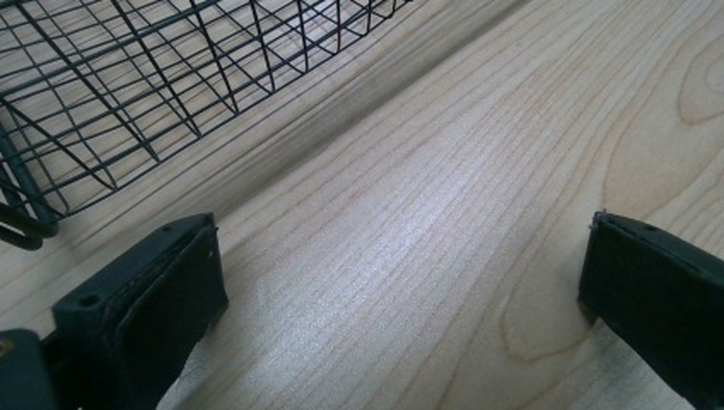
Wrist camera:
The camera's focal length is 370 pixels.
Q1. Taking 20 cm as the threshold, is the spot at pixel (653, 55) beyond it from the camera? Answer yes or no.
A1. no

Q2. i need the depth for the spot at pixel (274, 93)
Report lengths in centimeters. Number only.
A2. 12.4

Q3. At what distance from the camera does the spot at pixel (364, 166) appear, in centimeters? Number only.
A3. 11.5

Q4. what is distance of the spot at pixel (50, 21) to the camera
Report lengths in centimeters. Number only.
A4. 14.2

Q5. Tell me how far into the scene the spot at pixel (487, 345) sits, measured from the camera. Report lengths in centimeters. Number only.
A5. 9.1

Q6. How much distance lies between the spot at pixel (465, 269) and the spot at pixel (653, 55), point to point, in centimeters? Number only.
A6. 11.4

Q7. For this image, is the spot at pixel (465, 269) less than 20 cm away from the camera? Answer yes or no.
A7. yes

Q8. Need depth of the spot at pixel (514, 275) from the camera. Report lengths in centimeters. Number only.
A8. 9.9

